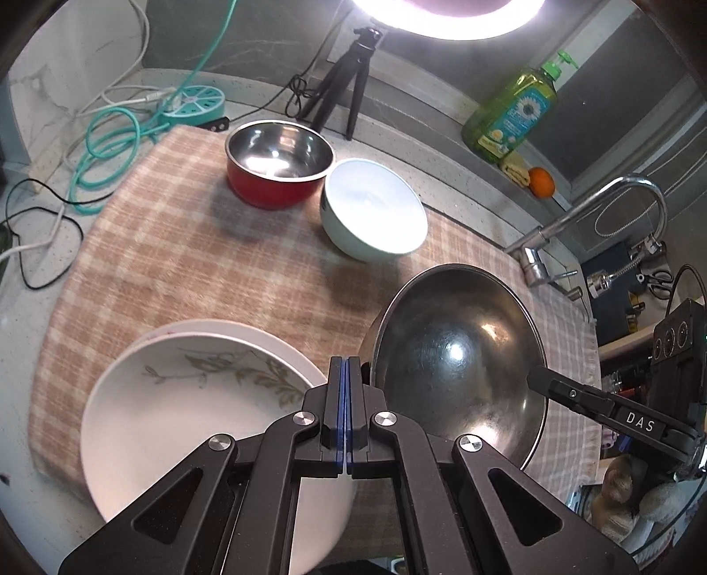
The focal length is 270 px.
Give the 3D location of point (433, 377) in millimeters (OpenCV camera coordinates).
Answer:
(54, 53, 160)

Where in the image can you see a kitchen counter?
(20,331)

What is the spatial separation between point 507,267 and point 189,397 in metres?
0.452

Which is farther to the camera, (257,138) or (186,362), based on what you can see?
(257,138)

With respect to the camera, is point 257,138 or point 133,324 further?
point 257,138

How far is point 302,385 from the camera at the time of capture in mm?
165

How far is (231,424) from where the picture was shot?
0.158m

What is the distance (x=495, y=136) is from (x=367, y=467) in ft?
1.665

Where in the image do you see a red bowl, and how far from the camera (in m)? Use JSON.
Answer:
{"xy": [276, 164], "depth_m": 0.268}

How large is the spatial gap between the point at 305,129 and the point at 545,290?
49.2cm

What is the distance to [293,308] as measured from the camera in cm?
23.3

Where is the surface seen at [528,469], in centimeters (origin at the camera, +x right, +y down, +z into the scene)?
(26.0, 25.4, 26.5)

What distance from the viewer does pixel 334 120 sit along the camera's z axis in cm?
39.5

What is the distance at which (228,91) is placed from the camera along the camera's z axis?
0.341 meters

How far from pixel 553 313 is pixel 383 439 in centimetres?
50.8

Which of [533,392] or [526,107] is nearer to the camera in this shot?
[533,392]

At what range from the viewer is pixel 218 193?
247 millimetres

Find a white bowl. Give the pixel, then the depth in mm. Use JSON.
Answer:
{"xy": [374, 210], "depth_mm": 275}

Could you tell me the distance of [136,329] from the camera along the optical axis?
174mm

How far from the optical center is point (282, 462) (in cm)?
6.0
